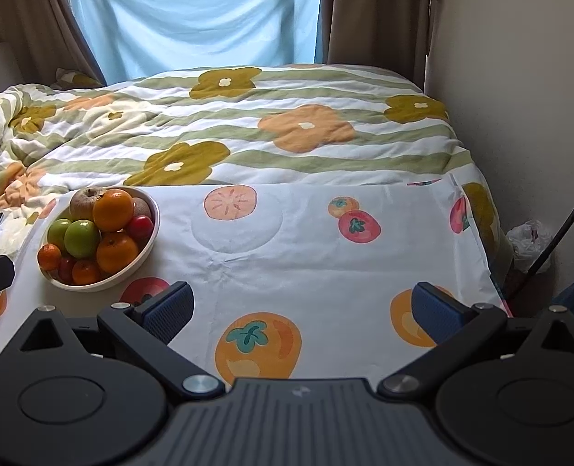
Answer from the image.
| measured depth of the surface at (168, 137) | 101.8cm |
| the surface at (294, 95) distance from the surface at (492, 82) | 70.6cm |
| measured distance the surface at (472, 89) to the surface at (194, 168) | 101.2cm |
